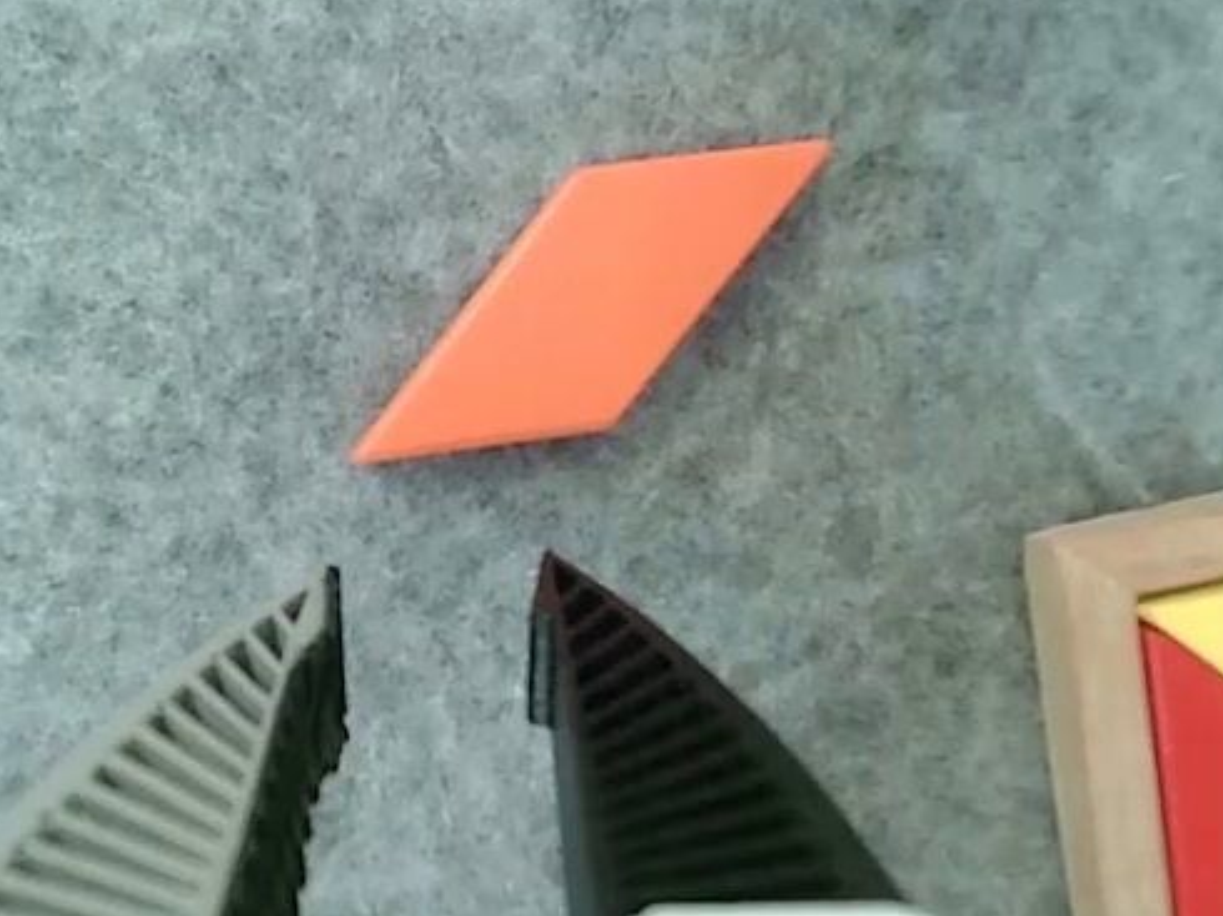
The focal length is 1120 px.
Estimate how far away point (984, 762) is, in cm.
16.6
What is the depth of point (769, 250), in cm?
15.8
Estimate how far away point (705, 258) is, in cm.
15.0
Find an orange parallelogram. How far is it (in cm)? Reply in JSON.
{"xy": [590, 303], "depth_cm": 14.9}
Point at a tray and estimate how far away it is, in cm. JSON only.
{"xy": [1076, 715], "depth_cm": 16.2}
